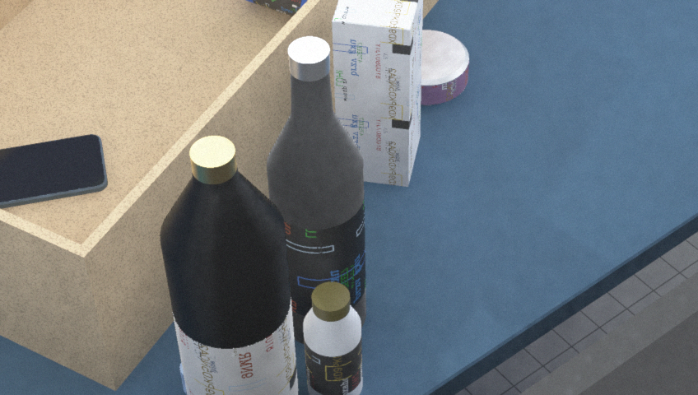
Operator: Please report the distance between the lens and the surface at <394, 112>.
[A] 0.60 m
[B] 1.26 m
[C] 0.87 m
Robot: B
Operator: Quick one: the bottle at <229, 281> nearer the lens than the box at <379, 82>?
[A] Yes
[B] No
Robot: A
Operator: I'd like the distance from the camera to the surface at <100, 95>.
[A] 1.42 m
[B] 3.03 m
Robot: A
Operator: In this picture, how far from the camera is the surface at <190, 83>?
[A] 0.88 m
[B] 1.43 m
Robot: B
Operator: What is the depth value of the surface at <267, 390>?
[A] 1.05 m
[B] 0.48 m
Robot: A
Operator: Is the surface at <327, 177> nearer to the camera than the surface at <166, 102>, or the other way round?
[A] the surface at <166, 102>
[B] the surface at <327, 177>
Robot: B
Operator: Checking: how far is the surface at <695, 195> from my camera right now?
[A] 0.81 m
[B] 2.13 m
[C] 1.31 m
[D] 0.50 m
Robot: C
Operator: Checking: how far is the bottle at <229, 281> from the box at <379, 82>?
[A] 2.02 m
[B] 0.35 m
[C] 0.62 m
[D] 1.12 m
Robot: B
